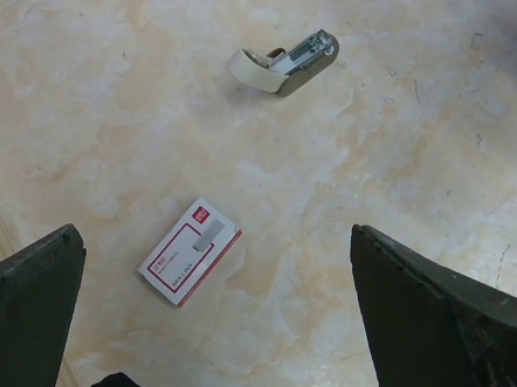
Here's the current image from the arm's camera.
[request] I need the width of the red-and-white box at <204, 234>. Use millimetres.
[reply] 39 mm
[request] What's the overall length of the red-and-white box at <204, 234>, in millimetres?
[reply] 67 mm
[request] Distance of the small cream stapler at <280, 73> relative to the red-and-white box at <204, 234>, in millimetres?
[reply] 130 mm
